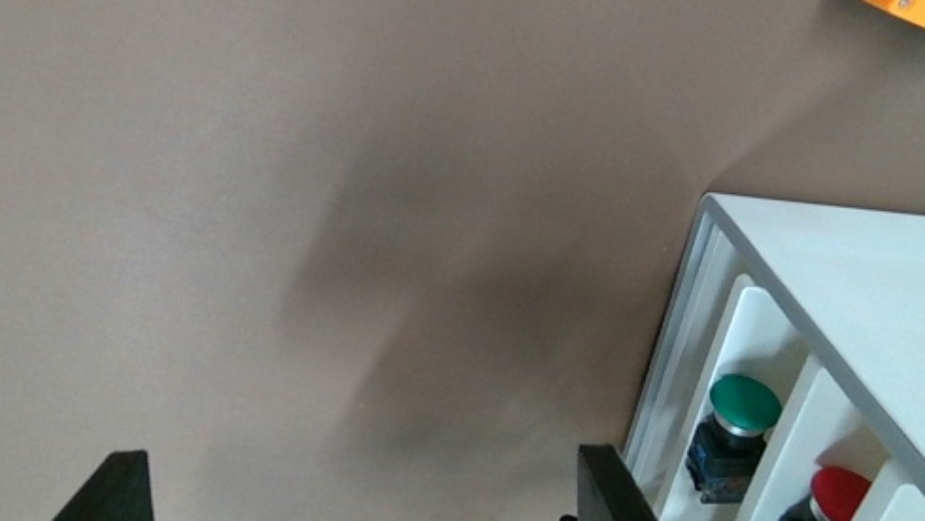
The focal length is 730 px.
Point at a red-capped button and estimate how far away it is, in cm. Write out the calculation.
Position in the image: (827, 501)
Edge pixels: (822, 516), (849, 468)
Apparent span = sqrt((849 - 822)^2 + (516 - 468)^2) = 55 px
Actual span: about 3.0 cm
Distance = focal length * actual span / apparent span = 730 * 3.0 / 55 = 39.8 cm
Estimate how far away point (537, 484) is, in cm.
60.7
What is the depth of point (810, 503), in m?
0.40
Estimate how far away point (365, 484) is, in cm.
60.7
